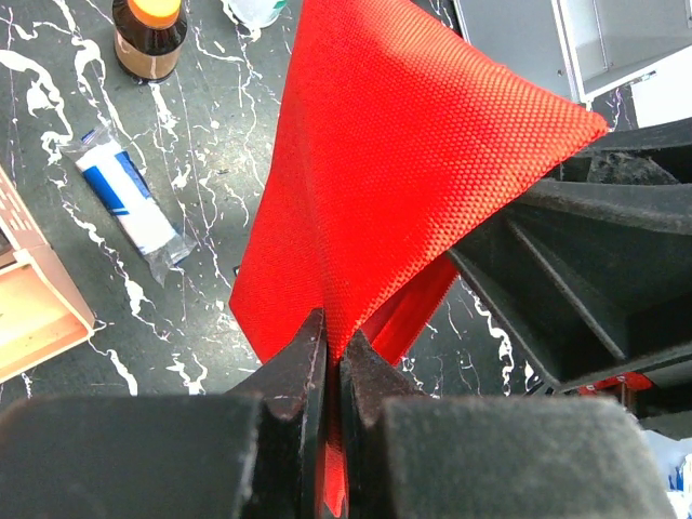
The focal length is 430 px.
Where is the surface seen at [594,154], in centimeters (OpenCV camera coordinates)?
(7.3, -3.1, 11.9)

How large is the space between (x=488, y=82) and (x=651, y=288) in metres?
0.070

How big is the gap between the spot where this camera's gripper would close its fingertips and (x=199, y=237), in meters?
0.241

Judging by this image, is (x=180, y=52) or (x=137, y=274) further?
(x=137, y=274)

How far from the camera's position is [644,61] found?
1.691 ft

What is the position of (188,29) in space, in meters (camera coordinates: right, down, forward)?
(-0.121, -0.189, 0.341)

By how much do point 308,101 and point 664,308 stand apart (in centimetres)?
11.9

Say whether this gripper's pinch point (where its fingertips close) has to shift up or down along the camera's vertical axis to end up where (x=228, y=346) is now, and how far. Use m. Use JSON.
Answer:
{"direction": "down", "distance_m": 0.056}

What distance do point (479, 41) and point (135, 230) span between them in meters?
0.394

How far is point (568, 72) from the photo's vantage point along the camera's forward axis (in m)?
0.385

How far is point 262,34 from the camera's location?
368mm

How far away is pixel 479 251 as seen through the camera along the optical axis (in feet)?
0.431

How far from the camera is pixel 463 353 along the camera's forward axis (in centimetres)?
50.4

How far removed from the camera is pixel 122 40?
27.5 cm

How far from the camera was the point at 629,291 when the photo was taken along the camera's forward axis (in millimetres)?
116

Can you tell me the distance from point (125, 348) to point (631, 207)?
34.8cm

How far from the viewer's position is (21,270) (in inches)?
11.77

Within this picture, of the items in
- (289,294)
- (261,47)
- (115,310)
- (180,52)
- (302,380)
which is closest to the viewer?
(302,380)

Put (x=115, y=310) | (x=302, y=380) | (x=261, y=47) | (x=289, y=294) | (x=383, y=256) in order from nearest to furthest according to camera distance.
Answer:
(x=302, y=380) < (x=383, y=256) < (x=289, y=294) < (x=115, y=310) < (x=261, y=47)

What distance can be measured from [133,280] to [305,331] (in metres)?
0.268

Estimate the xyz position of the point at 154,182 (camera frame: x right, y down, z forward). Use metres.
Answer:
(-0.147, -0.064, 0.338)

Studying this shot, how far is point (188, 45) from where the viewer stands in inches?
13.46

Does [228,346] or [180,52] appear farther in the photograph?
[228,346]

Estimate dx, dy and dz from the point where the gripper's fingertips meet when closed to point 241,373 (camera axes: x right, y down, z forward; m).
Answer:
(-0.085, 0.081, 0.234)

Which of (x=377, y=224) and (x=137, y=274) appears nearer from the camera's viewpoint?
(x=377, y=224)

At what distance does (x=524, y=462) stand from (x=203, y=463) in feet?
0.076

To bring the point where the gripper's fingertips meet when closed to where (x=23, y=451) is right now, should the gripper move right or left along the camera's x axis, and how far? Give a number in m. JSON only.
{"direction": "left", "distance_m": 0.021}
